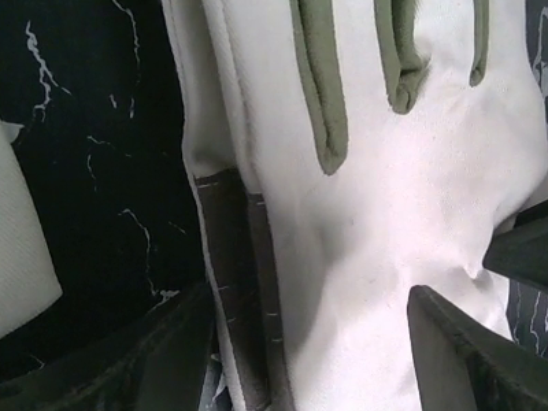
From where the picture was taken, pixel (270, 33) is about 11.6 cm away.
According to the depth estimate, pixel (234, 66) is 11.2 cm from the camera.
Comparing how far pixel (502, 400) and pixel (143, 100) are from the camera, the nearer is pixel (502, 400).
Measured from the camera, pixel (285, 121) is 12.4 cm away.
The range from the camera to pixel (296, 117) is 12.6 cm.
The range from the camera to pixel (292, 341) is 14.1 cm.
